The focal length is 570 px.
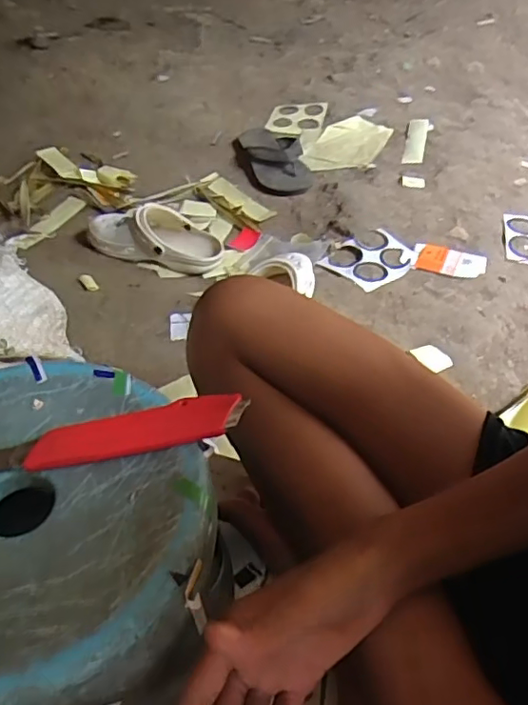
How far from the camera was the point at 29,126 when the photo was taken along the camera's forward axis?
138.8cm

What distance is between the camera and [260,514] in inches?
18.66

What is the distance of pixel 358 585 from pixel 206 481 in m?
0.110

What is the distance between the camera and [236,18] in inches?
72.00

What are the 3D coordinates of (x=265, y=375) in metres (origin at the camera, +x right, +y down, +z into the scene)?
(0.002, 0.019, 0.470)

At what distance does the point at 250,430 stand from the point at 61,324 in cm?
35.8

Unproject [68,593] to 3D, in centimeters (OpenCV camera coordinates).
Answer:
(-10.4, 12.9, 31.2)

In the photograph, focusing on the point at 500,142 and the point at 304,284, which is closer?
the point at 304,284

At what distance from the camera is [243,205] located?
111.3cm

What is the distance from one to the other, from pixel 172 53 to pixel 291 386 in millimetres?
1513

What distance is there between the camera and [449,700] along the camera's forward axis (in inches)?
13.00

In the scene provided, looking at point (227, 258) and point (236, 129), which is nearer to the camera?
point (227, 258)

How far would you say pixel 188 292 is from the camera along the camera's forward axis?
0.921m

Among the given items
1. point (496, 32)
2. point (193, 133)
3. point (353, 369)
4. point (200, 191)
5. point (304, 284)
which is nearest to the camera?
point (353, 369)

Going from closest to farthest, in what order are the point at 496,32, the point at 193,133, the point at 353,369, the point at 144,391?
1. the point at 144,391
2. the point at 353,369
3. the point at 193,133
4. the point at 496,32

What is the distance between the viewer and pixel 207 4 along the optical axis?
6.349 feet

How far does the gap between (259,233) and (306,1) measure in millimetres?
1312

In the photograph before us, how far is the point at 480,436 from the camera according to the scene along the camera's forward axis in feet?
1.420

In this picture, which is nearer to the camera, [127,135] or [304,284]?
[304,284]

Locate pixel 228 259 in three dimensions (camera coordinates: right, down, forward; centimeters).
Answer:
(-6.0, -16.2, 101.6)

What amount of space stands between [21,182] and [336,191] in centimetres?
62.6

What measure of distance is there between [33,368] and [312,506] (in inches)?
8.92

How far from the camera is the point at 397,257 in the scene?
3.114ft
